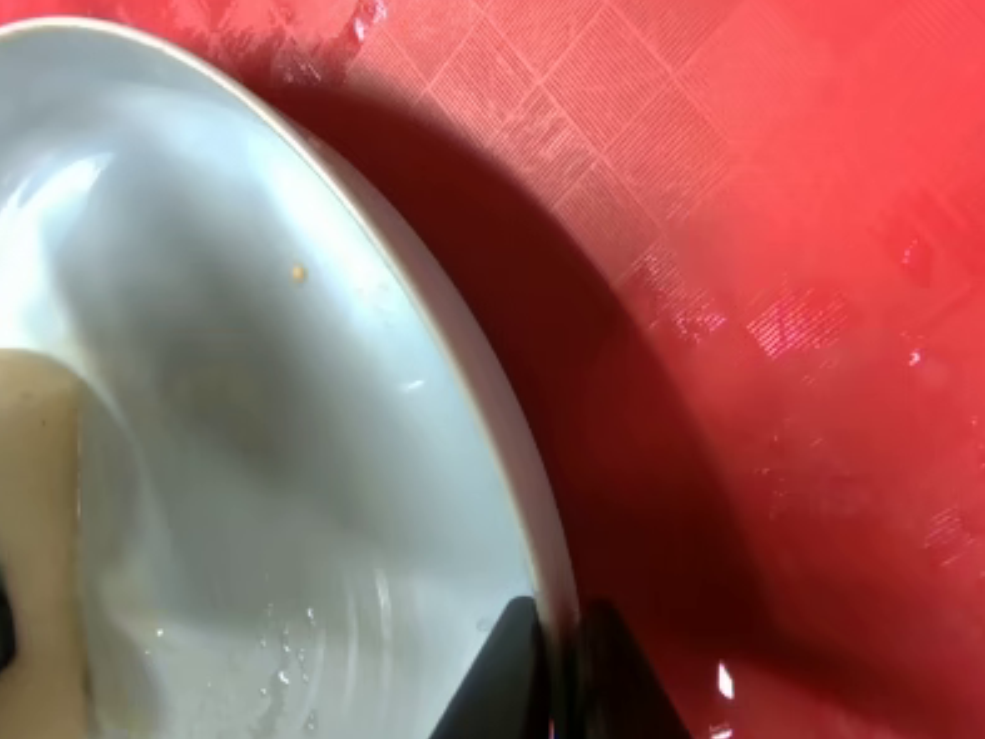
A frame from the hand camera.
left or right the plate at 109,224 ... left
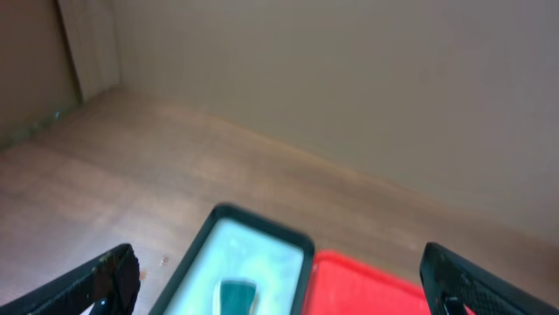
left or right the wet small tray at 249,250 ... left
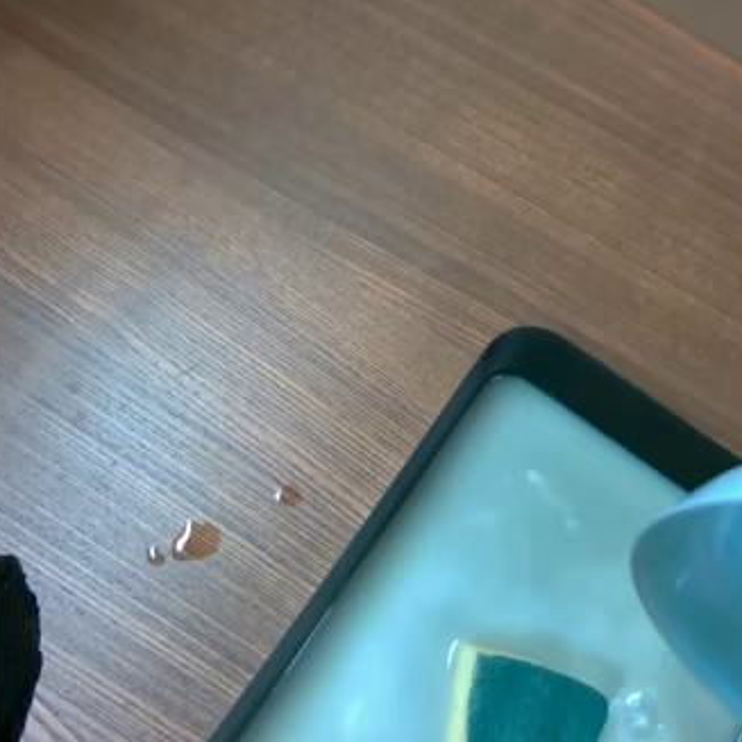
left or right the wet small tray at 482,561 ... right
